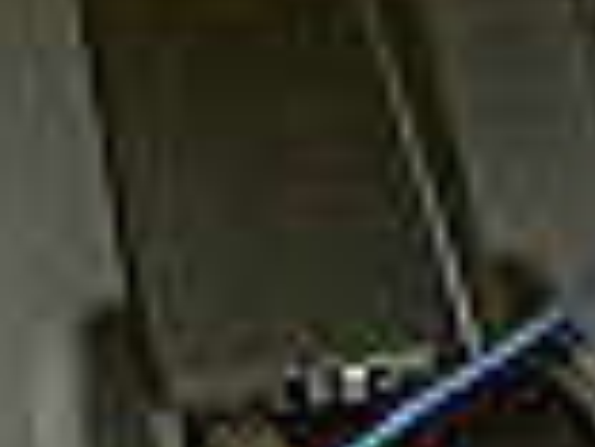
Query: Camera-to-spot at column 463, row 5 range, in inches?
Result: Depth: 22.4 in.
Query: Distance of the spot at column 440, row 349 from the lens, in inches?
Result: Somewhere near 20.8 in.
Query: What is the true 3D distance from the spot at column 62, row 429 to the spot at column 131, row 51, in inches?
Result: Looks like 7.8 in.
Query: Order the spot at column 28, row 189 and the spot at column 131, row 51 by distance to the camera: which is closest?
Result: Looks like the spot at column 28, row 189.
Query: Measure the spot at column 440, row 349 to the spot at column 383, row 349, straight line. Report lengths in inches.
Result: Close to 1.3 in.
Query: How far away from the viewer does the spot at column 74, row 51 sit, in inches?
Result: The spot at column 74, row 51 sits about 18.4 in away.
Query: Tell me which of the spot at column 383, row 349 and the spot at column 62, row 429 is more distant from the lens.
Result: It's the spot at column 383, row 349.
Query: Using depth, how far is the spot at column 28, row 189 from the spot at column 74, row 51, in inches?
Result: Estimated: 2.7 in.
